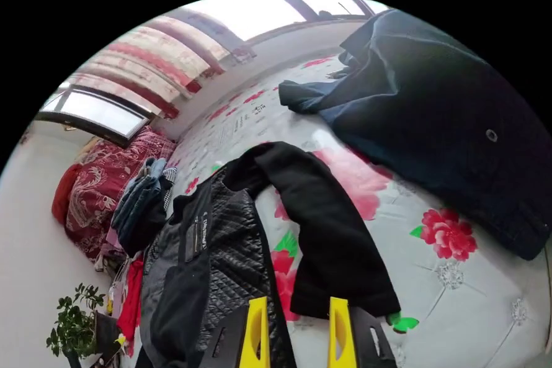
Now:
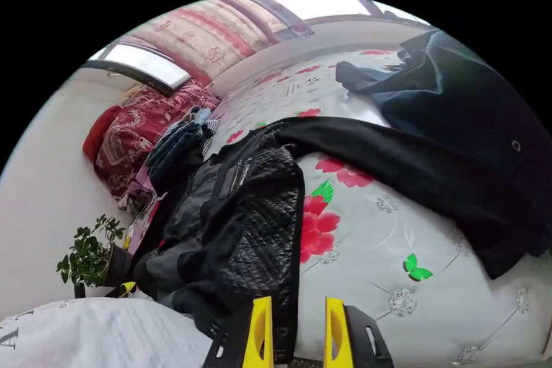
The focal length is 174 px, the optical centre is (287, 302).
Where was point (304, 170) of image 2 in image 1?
[263, 221]
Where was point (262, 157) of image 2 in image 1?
[217, 208]
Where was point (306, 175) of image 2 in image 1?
[266, 226]
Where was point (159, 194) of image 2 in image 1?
[130, 255]
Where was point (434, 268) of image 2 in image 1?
[420, 314]
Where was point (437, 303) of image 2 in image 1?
[427, 350]
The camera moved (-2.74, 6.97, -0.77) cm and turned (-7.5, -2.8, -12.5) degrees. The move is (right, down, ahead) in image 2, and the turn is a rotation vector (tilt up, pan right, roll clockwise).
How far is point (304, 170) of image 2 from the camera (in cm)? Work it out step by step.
Match in image 1: (263, 221)
Lens distortion: too large to triangulate
Depth ≈ 29.7 cm
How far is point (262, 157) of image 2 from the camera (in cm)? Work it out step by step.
Match in image 1: (217, 208)
Lens distortion: too large to triangulate
Depth ≈ 33.8 cm
